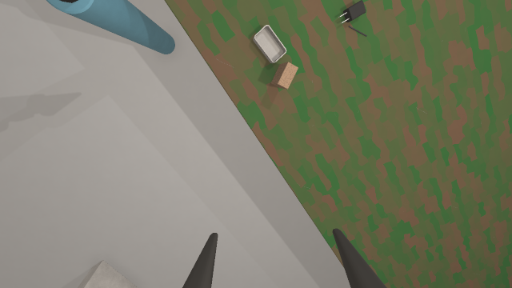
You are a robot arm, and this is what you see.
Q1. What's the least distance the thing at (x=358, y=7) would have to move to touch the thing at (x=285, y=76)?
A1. 141 millimeters

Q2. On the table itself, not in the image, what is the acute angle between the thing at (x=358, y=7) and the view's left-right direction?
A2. 29°

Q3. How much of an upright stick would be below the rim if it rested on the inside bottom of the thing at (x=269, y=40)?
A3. 19 millimeters

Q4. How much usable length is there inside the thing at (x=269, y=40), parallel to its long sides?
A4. 62 millimeters

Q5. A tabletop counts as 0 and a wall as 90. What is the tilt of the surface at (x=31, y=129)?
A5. 0°

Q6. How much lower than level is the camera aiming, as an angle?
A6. 71°

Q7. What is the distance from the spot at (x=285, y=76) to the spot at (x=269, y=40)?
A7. 99 millimeters

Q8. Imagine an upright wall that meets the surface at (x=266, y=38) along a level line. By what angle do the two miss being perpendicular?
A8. 1°

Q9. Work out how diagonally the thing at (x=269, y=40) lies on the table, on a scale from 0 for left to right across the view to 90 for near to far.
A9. 49°

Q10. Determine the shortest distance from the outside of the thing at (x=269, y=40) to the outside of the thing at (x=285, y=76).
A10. 11 millimeters

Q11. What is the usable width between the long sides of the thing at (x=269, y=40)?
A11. 34 millimeters

